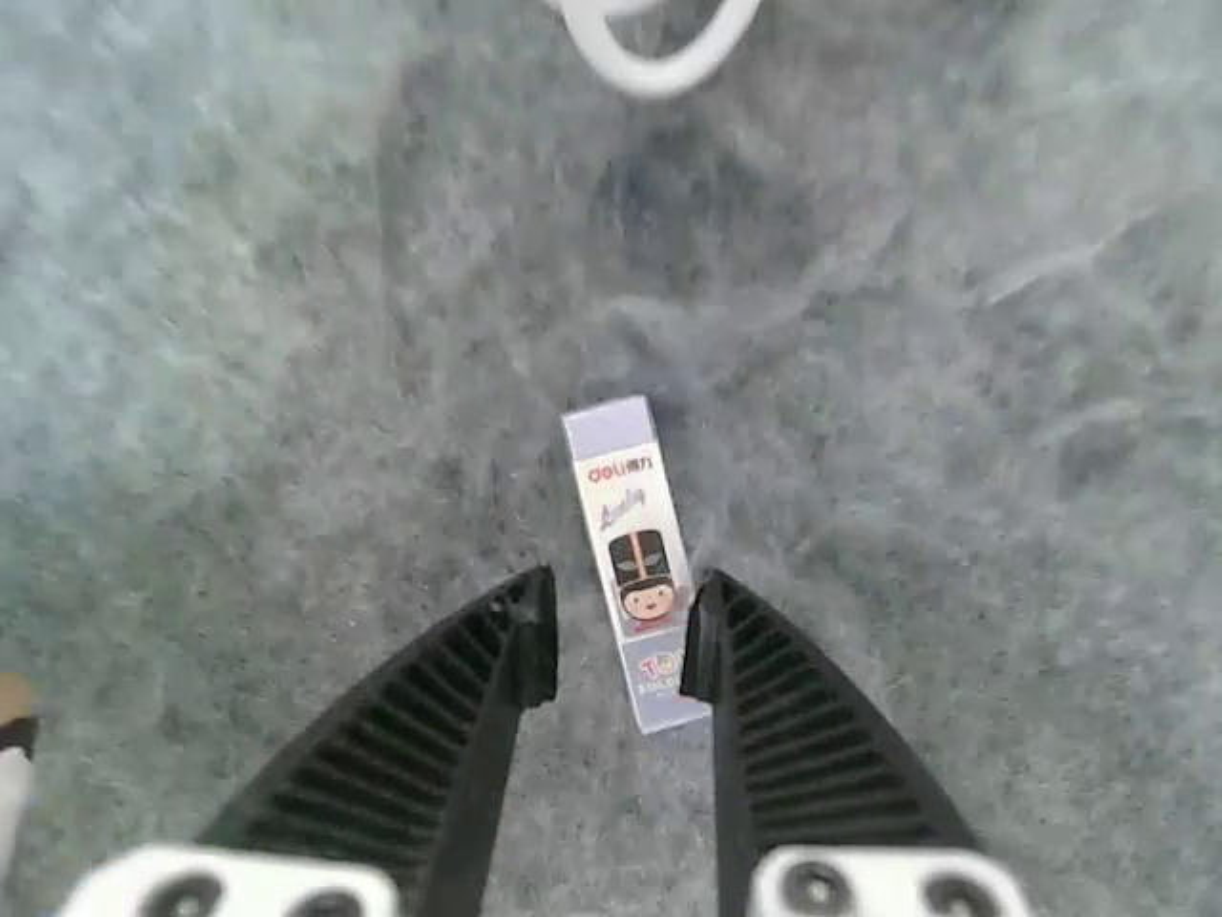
Query: If you measured the small boxed eraser with a tape, what would you get along its longest side? A rough figure will do.
Result: Roughly 6 centimeters.
Query: Quick one: is the small boxed eraser under 4 centimeters wide?
Result: Yes.
Query: What distance separates the small boxed eraser from the camera? A rough figure will do.
Result: Roughly 16 centimeters.
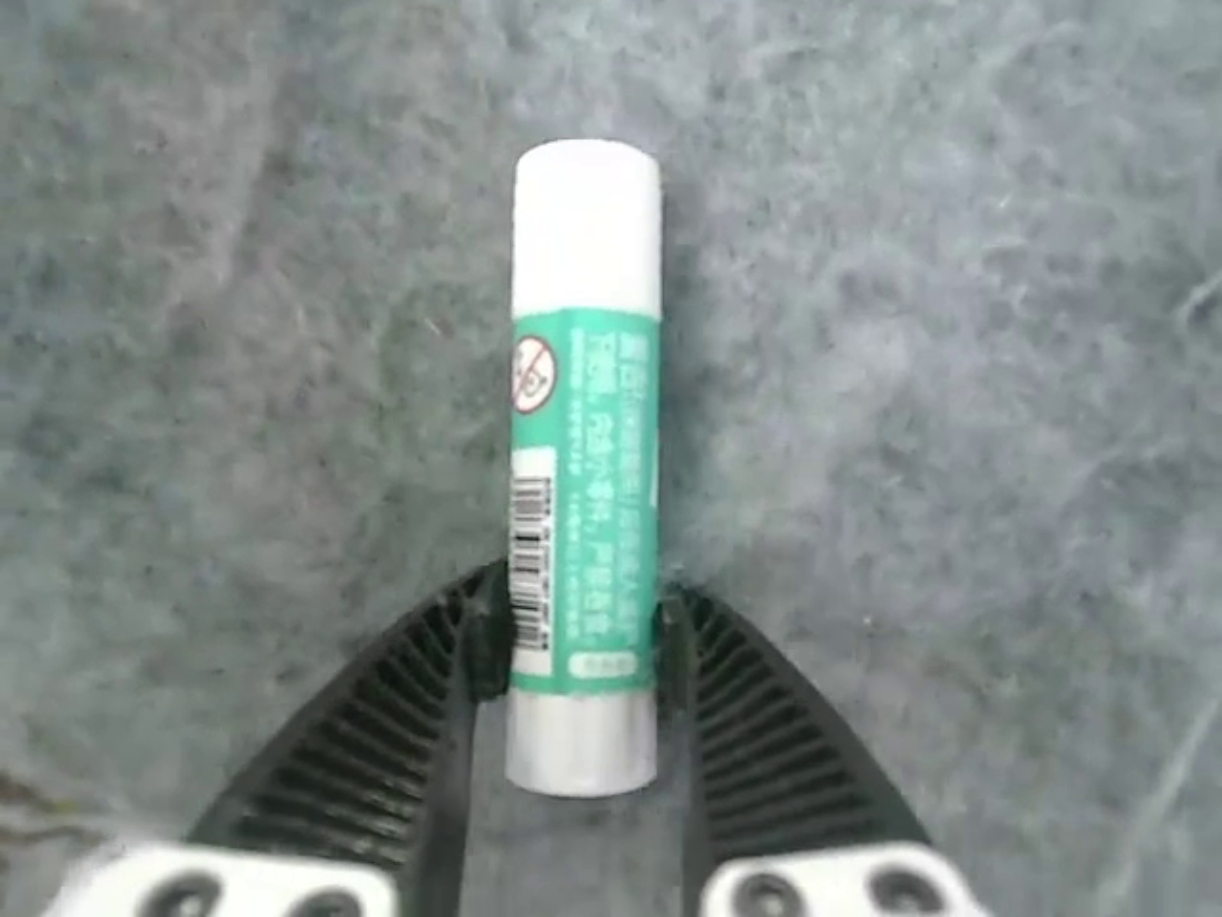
Query: If you measured the glue stick with a tape, what would you get along its longest side? A rough figure will do.
Result: Roughly 9 centimeters.
Query: Quick one: is the glue stick under 0.9 centimeters wide?
Result: No.
Query: What distance separates the glue stick from the camera? A rough figure will do.
Result: Roughly 12 centimeters.
